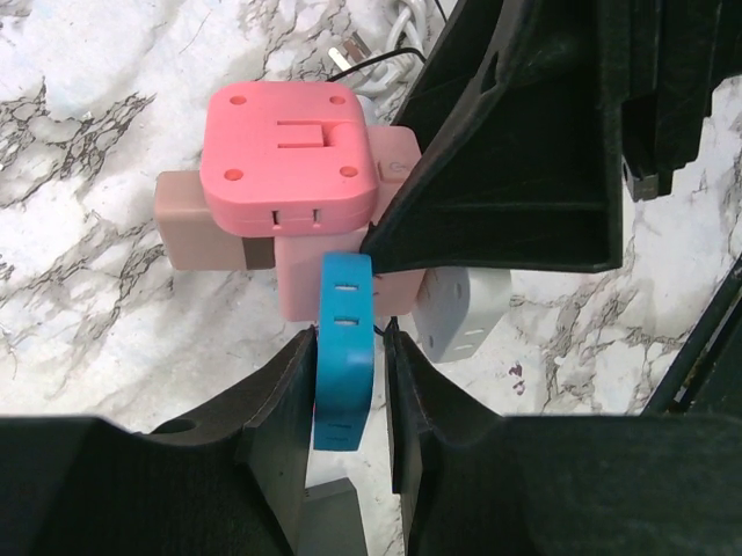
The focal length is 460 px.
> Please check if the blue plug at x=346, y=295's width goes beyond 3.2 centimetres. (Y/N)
N.
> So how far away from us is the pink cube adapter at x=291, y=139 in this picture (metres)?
0.15 metres.
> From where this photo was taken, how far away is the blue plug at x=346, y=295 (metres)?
0.14 metres.
